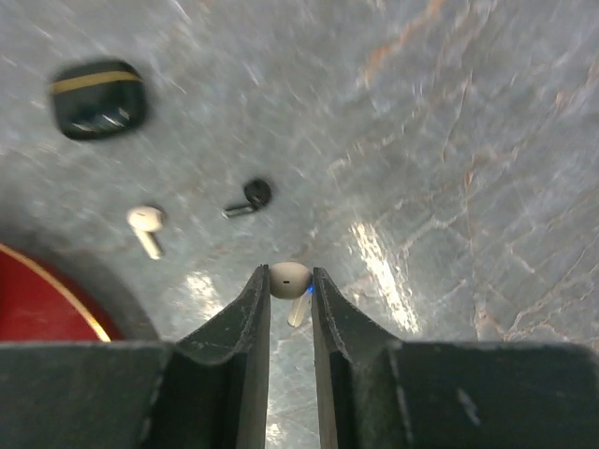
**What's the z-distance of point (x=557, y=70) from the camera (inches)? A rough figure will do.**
I'd say 8 in.

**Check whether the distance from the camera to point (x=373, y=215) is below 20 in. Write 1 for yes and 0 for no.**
1

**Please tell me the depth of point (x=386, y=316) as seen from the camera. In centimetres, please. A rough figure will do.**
Roughly 22 cm.

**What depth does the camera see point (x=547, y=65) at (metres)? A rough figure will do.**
Depth: 0.21 m.

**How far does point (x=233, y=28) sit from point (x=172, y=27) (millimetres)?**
38 mm

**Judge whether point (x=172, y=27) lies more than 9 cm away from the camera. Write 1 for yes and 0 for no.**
1

